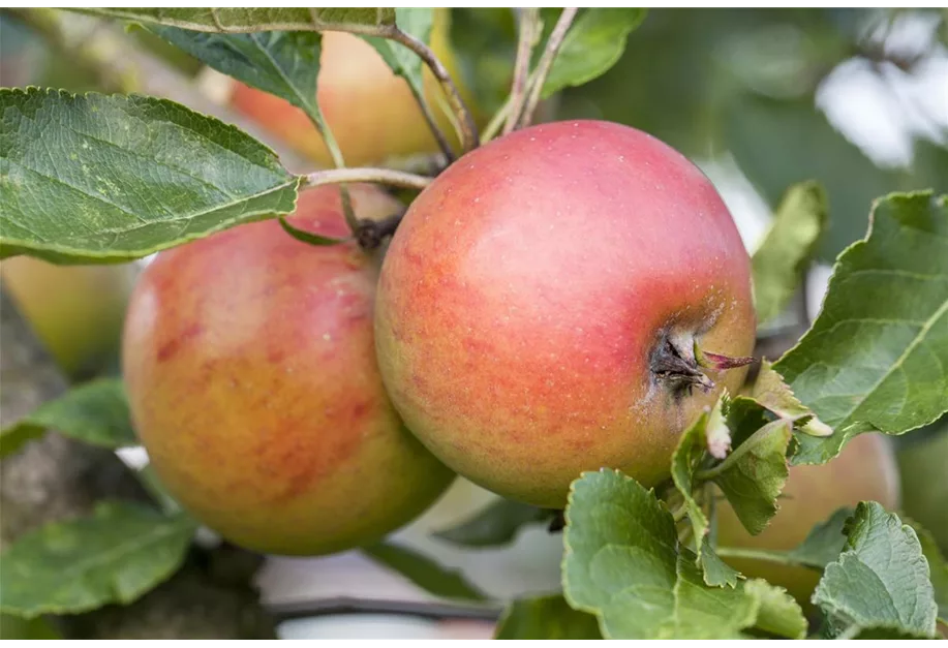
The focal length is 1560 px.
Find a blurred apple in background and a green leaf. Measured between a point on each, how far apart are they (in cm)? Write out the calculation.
Blurred apple in background: at (361, 103), depth ≈ 44.8 cm
Green leaf: at (249, 19), depth ≈ 28.4 cm
Difference across the image ≈ 1.1 cm
Depth difference = 44.8 - 28.4 = 16.4 cm
Total distance = √(difference across the image² + depth difference²) = √(1.1² + 16.4²) = 16.4 cm
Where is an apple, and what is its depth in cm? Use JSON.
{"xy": [561, 309], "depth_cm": 26.0}
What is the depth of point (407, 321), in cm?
27.7
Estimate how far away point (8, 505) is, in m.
0.383
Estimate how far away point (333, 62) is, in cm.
44.7
